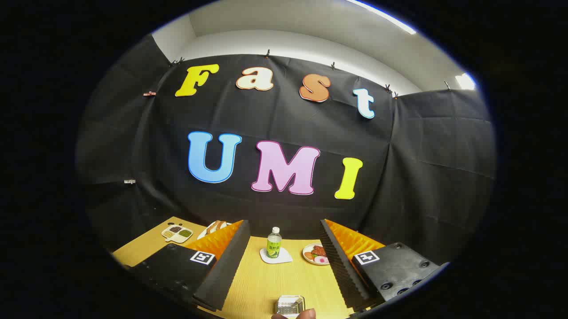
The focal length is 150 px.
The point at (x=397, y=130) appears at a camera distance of 37 inches.
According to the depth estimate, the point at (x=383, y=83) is 39 inches from the camera.
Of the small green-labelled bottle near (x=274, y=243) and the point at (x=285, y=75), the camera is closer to the small green-labelled bottle near (x=274, y=243).
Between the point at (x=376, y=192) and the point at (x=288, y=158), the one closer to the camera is the point at (x=288, y=158).
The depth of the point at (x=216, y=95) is 31 inches.
